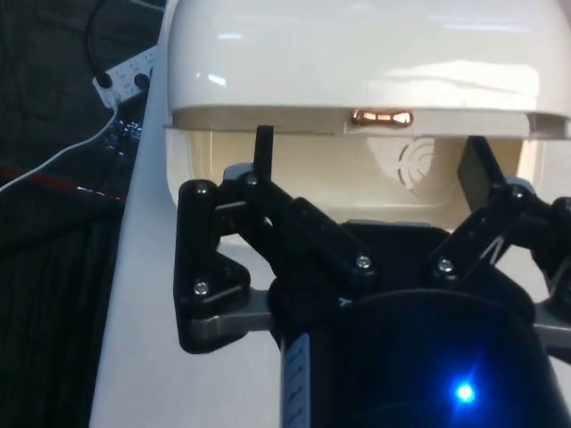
[request] Find the depth of the small copper-coloured handle seen at column 381, row 117. Use centimetres. Format: JSON
[reply] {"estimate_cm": 37.1}
[request] Judging from the image, how far is the small copper-coloured handle seen at column 381, row 117 from the spot at pixel column 479, row 45, in centimetres? Format: JSON
[reply] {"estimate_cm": 8.1}
[request] How much distance separates the camera from the spot at pixel column 169, row 307, in centimetres? Format: JSON
[reply] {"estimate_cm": 66.9}
[request] How far does the camera sit from the spot at pixel column 14, row 115, in centimetres? Format: JSON
[reply] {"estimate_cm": 143.5}
[request] how much farther is the spot at pixel column 162, row 408 compared to the spot at pixel column 479, row 45
Use centimetres. Format: JSON
[reply] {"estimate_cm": 32.0}
[request] The spot at pixel column 18, row 166 is it farther from camera than the spot at pixel column 168, row 202? Format: JSON
[reply] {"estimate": true}
